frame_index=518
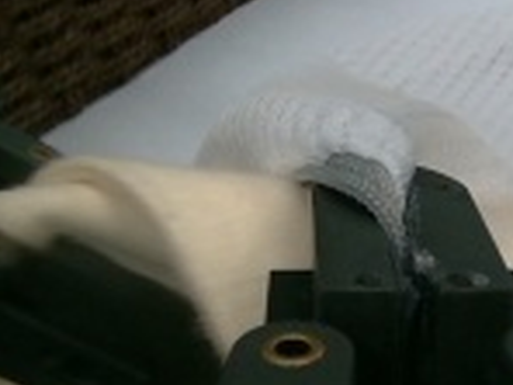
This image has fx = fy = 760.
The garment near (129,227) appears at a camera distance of 11.1 cm.
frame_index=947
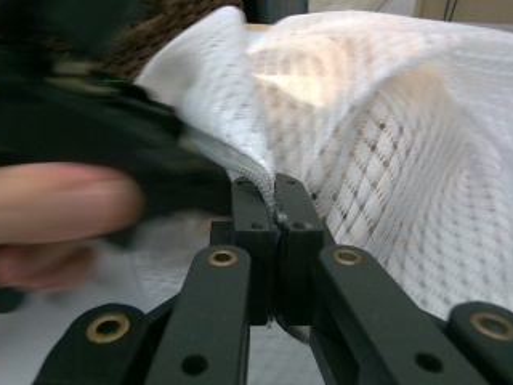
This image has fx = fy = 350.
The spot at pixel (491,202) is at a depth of 16.0 cm.
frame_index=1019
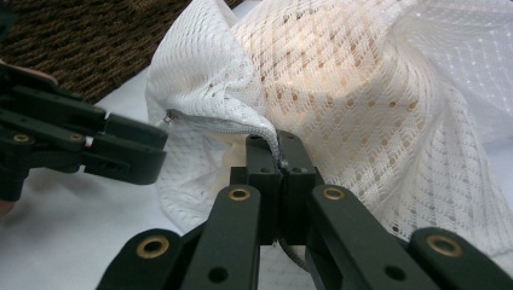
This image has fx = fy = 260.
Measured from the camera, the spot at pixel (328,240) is 6.2 cm away.
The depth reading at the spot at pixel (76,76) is 25.4 cm.
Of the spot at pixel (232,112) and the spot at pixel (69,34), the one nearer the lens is the spot at pixel (232,112).
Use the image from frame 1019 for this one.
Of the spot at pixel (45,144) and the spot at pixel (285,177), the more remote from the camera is the spot at pixel (45,144).
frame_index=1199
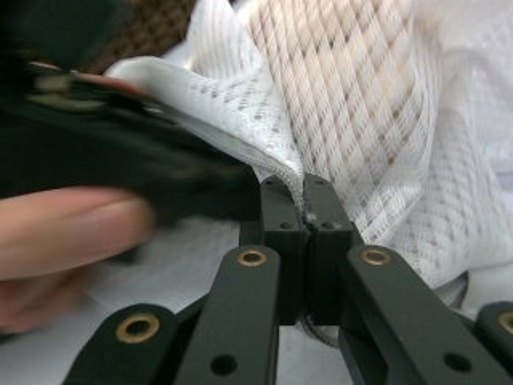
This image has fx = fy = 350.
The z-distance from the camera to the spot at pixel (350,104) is 13.9 cm.
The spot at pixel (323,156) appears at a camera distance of 13.2 cm.
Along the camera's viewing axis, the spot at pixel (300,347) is 13.2 cm out.
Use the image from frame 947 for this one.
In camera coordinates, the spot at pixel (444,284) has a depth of 13.9 cm.
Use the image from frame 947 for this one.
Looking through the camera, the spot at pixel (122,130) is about 10.2 cm away.
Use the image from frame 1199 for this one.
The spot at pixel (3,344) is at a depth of 16.7 cm.
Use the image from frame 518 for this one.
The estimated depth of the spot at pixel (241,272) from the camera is 11.1 cm.
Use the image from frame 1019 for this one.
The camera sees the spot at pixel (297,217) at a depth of 8.1 cm.
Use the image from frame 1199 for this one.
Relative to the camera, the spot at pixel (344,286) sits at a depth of 7.6 cm.
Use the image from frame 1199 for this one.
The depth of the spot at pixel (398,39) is 12.3 cm.
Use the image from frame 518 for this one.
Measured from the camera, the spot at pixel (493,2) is 33.5 cm away.
